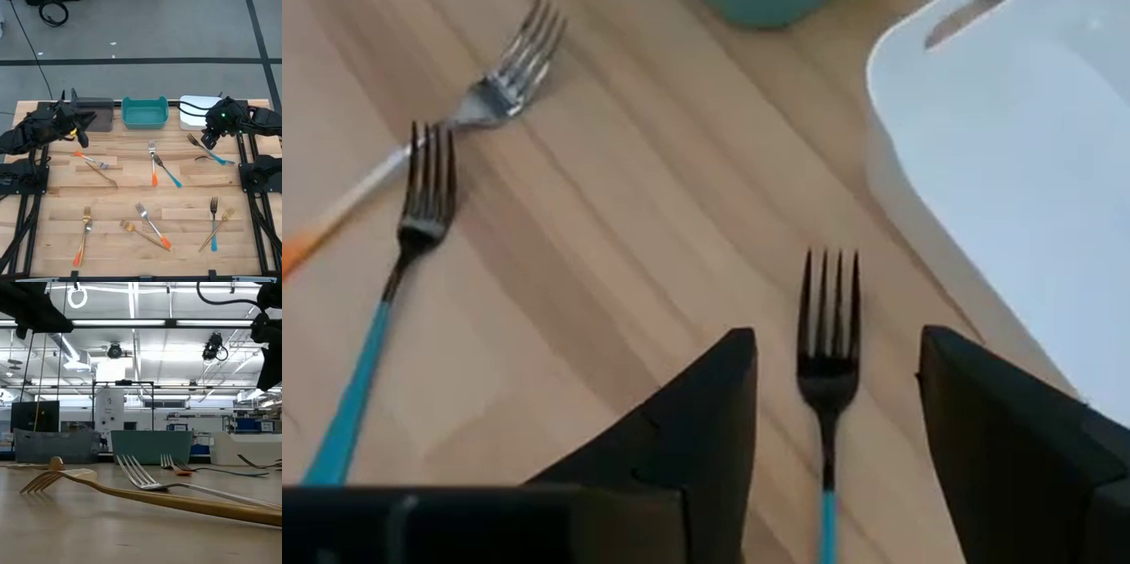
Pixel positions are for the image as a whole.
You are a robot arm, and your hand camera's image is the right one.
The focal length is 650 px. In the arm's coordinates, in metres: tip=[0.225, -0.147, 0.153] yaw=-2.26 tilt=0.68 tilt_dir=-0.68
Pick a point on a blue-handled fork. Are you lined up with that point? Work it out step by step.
Blue-handled fork: pixel (826, 357)
Spot straight below the gripper: (814, 411)
Gap right in the image ~ 0.004 m
Gap up in the image ~ 0.022 m
Image right, in the arm's axes = (cos(yaw), sin(yaw)) = (cos(-2.26), sin(-2.26)) = (-0.636, -0.772)
Image up, in the arm's axes = (-sin(yaw), cos(yaw)) = (0.772, -0.636)
Move = gap right * image right + gap up * image up = 0.004 * (-0.636, -0.772) + 0.022 * (0.772, -0.636) = (0.014, -0.017) m
Goal = tip + move = (0.225, -0.147) + (0.014, -0.017) = (0.239, -0.164) m
Length of the move = sqrt(0.014**2 + (-0.017)**2) = 0.022 m
Lined up (within 0.02 m)? 0.022 >= 0.02, so no
